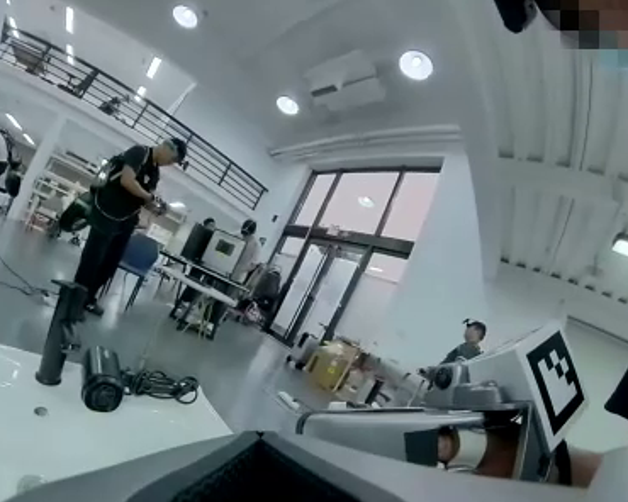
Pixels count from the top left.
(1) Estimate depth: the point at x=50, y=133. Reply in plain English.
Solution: It's roughly 3.02 meters from the lens.
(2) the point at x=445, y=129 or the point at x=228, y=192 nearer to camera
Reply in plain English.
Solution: The closer one is the point at x=445, y=129.
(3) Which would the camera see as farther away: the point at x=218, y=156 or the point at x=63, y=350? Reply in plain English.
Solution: It would be the point at x=218, y=156.
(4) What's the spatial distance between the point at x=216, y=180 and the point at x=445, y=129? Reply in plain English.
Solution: 4.64 meters or so.
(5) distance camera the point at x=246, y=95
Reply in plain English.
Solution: It's roughly 5.23 meters from the lens.
